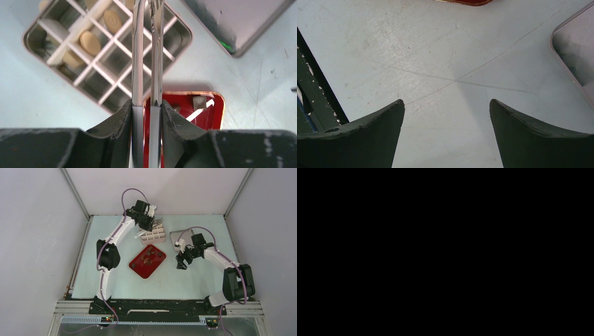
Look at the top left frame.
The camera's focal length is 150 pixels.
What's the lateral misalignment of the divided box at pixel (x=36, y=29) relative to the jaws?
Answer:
Left: 160 millimetres
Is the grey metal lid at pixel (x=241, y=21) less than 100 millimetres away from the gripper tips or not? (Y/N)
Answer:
N
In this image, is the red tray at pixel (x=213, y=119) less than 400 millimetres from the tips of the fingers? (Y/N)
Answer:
Y
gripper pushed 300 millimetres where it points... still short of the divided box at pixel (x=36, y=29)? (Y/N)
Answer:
N
